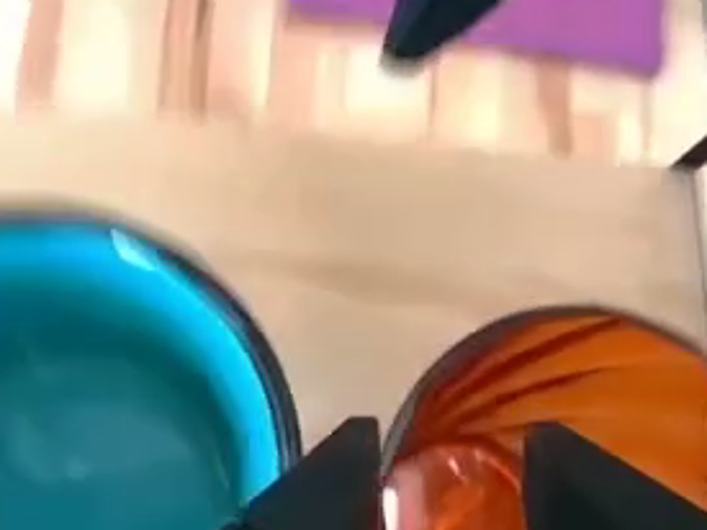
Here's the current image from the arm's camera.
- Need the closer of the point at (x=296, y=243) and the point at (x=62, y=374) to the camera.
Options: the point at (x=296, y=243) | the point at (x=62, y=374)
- the point at (x=62, y=374)
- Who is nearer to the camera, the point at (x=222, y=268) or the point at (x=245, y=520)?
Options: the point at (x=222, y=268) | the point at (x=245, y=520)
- the point at (x=245, y=520)
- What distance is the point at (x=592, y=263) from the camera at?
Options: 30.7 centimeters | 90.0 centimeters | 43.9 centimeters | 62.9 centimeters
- 30.7 centimeters
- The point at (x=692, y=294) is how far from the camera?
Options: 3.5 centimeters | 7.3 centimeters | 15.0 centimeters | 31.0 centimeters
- 31.0 centimeters
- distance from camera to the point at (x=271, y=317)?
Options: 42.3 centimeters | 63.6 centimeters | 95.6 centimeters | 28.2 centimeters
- 28.2 centimeters
